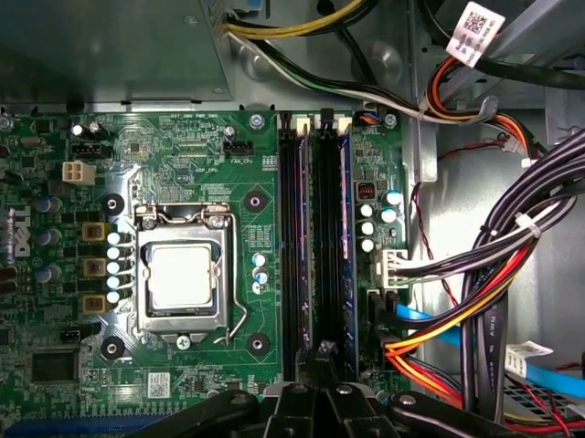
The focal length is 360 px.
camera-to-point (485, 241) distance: 15.3 cm
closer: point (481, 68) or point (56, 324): Point (481, 68)
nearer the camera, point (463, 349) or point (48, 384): Point (463, 349)
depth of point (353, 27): 21.1 cm
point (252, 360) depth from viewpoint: 18.9 cm
